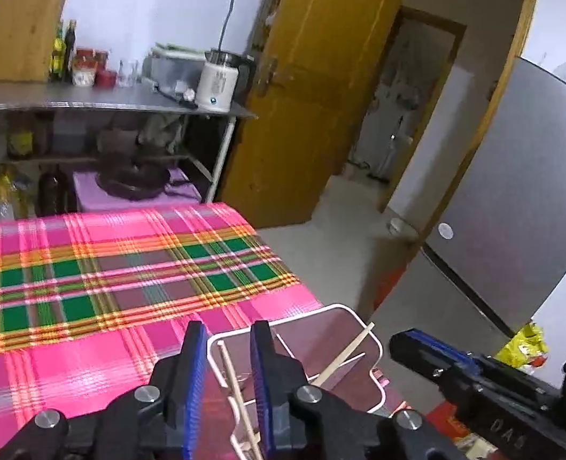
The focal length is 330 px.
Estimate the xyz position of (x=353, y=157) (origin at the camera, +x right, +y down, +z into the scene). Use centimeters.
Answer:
(82.1, -83.0, 368.1)

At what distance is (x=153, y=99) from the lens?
3.702 ft

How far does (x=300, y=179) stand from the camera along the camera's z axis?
1.98 metres

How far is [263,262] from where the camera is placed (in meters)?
0.54

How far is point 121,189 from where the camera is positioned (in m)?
1.18

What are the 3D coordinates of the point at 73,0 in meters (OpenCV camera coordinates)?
(-0.813, -0.989, 0.908)

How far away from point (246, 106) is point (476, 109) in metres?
2.09

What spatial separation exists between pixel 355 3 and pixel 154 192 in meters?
1.39

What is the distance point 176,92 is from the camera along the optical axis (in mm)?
1246

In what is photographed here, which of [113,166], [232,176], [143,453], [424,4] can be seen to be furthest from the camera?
[424,4]

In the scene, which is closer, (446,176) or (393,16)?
(393,16)

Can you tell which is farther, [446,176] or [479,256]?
[446,176]

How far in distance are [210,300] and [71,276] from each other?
0.19 m

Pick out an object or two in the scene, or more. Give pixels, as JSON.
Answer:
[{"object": "grey fridge", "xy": [529, 203]}]

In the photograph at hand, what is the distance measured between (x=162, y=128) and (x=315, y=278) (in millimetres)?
1128

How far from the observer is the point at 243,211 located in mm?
1805

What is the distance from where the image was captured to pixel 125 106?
3.150ft

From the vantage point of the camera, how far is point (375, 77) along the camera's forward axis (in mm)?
3034
